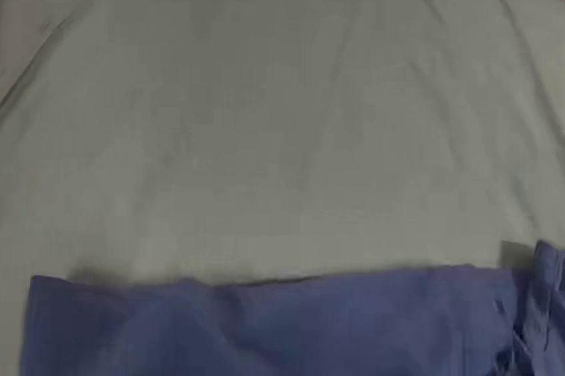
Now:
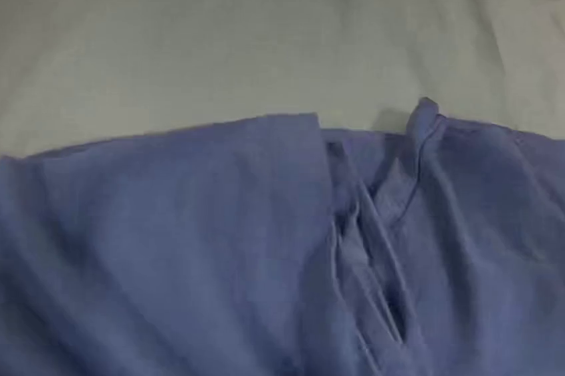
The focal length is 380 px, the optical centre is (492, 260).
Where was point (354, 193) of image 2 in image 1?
[511, 335]
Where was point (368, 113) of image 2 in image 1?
[492, 247]
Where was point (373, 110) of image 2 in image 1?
[495, 244]
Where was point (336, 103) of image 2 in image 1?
[461, 235]
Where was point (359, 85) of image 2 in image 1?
[480, 217]
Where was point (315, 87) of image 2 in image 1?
[448, 220]
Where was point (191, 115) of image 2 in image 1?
[350, 250]
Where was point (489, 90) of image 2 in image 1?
out of view
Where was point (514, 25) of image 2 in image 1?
out of view
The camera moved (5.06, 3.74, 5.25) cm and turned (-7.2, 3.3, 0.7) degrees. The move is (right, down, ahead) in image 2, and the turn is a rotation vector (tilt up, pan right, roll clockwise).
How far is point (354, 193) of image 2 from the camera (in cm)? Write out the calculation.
In image 1: (511, 335)
Lens distortion: too large to triangulate
Depth ≈ 14.4 cm
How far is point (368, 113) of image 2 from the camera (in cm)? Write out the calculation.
In image 1: (492, 247)
Lens distortion: too large to triangulate
Depth ≈ 18.2 cm
